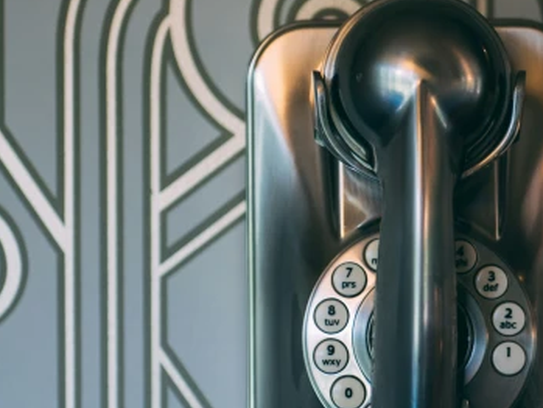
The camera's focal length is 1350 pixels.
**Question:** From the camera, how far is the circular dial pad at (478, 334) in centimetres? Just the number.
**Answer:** 44.8

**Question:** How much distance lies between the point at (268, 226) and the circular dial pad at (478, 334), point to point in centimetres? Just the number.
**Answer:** 8.0

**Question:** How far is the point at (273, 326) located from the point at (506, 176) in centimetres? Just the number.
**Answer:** 9.4

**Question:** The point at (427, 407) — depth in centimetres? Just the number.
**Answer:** 40.4

